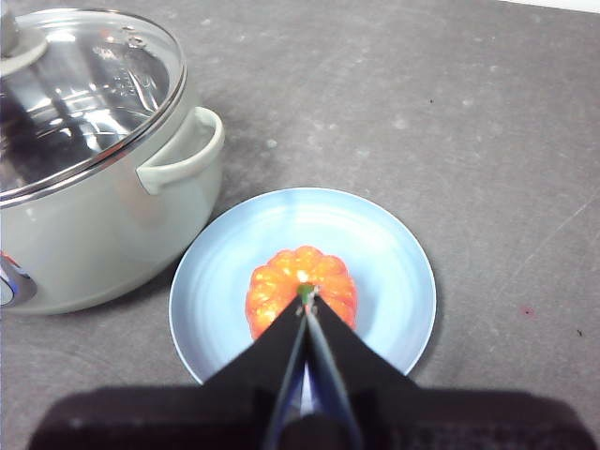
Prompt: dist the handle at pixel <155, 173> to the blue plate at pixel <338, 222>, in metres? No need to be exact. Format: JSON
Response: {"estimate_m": 0.17}

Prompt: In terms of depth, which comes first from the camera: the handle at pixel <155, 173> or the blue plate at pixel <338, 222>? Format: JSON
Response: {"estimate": "handle"}

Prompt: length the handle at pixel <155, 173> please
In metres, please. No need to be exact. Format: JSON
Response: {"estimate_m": 0.07}

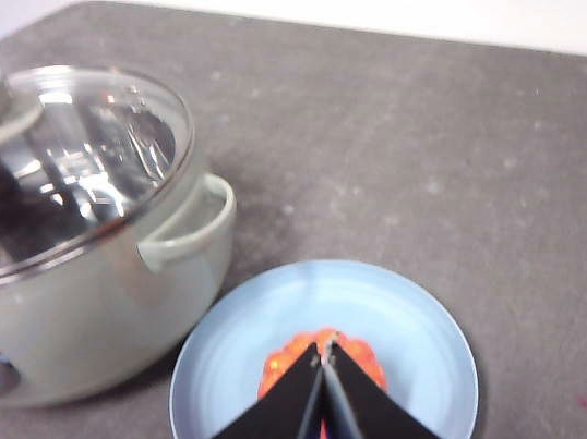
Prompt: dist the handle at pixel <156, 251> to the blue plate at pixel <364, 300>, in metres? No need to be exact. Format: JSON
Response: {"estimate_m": 0.17}

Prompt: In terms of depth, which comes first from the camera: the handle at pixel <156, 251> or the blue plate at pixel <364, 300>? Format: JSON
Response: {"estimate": "handle"}

